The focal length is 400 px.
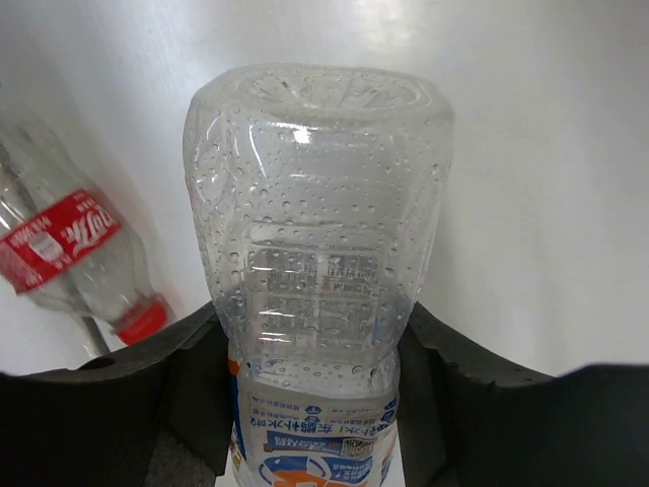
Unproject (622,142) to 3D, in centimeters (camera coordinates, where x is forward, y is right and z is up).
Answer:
(19.9, 14.6, 5.0)

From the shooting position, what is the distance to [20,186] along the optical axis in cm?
24.3

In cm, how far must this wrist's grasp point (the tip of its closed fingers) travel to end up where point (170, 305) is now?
15.4

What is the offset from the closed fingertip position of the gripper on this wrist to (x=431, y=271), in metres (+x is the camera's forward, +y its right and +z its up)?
(0.085, 0.063, 0.001)

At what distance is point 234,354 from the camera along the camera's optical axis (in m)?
0.105

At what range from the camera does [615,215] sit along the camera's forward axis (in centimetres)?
21.2

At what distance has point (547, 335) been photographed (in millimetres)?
241

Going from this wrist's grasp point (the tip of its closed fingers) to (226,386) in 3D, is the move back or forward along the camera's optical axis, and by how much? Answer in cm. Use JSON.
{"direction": "back", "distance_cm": 3.7}

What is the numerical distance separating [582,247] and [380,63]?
149 mm

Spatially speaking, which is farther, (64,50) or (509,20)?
(64,50)

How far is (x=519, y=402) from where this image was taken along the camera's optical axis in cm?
4.4

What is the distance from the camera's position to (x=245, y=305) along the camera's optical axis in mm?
100

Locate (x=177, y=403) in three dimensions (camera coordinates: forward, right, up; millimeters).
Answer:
(80, -31, -33)

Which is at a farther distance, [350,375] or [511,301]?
[511,301]

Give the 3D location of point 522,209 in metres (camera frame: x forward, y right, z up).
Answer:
(0.216, 0.103, 0.017)

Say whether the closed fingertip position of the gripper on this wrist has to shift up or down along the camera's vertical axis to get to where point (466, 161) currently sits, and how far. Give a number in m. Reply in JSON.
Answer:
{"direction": "up", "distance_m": 0.061}

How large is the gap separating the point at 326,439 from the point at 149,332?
0.597 feet

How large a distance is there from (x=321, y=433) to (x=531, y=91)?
0.186m

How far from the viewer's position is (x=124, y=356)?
0.261ft

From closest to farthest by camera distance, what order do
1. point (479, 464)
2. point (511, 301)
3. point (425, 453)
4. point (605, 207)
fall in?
1. point (479, 464)
2. point (425, 453)
3. point (605, 207)
4. point (511, 301)

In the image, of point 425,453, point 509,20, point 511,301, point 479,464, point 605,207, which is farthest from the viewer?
point 511,301

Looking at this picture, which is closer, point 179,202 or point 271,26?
point 271,26

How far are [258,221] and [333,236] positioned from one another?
1.9cm

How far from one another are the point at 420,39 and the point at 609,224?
14.2cm

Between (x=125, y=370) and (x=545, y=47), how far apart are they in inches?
8.50

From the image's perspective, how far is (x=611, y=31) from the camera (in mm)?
184

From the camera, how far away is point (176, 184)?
9.14 inches
